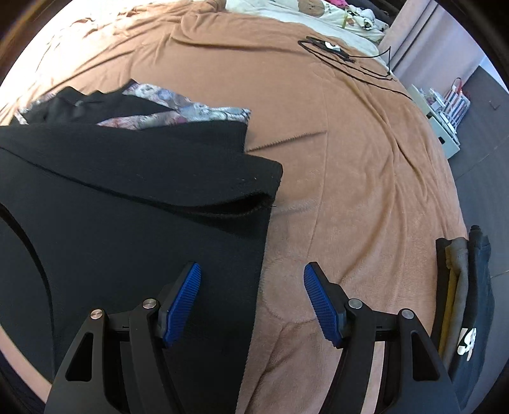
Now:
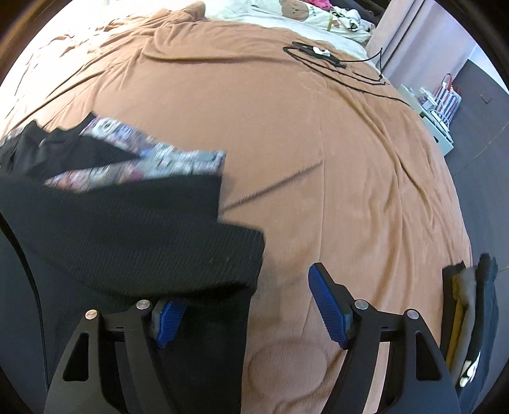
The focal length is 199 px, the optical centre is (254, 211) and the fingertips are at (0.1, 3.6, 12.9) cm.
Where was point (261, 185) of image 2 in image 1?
[276, 139]
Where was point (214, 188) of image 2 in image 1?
[240, 136]
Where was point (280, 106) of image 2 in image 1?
[292, 88]
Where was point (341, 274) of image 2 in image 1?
[339, 212]
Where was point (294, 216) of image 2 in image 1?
[301, 164]
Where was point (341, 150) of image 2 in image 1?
[343, 125]
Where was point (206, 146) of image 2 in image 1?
[235, 106]
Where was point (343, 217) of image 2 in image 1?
[341, 172]
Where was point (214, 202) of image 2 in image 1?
[241, 145]
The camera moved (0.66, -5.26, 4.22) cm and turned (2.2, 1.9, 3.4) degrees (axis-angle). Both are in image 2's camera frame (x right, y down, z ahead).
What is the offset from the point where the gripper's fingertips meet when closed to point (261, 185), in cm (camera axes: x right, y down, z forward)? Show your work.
Match in image 1: (276, 139)
Lens distortion: too large to triangulate
Depth by eye ≈ 18.5 cm
Right of the camera = (x - centre x) * depth / focal length = (261 - 254) * 18.5 / 199 = 0.7 cm
Down from the camera = (y - centre y) * depth / focal length = (185 - 211) * 18.5 / 199 = -2.4 cm
Offset = (right, down, depth) - fingertips = (0.7, -2.4, 18.5) - (0.1, 3.6, 12.9) = (0.6, -6.0, 5.6) cm
Between the fingers? no
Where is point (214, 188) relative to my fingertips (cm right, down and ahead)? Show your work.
Match in image 1: (240, 136)
Lens distortion: too large to triangulate
Depth by eye ≈ 16.3 cm
Right of the camera = (x - centre x) * depth / focal length = (214 - 254) * 16.3 / 199 = -3.3 cm
Down from the camera = (y - centre y) * depth / focal length = (188 - 211) * 16.3 / 199 = -1.9 cm
Offset = (right, down, depth) - fingertips = (-3.3, -1.9, 16.3) - (0.1, 3.6, 12.9) = (-3.4, -5.5, 3.4) cm
Between the fingers? no
